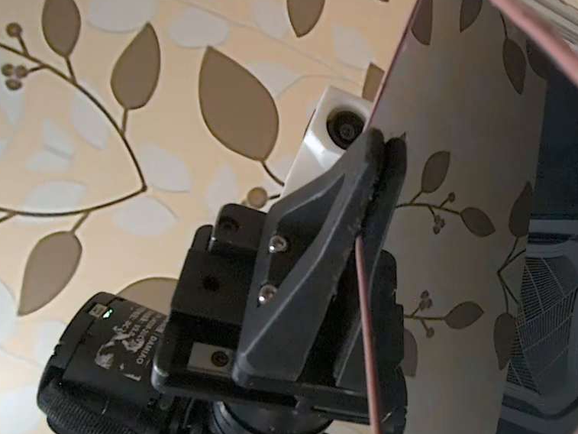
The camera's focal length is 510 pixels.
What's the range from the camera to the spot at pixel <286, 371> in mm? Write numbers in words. one hundred seventy-six millimetres
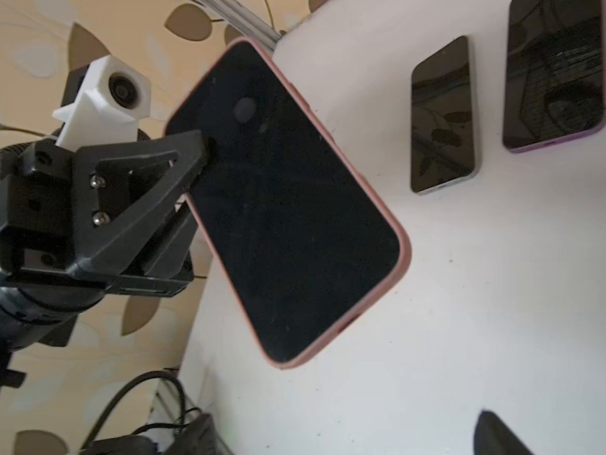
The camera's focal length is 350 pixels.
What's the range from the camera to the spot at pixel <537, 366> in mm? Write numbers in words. two hundred eleven millimetres
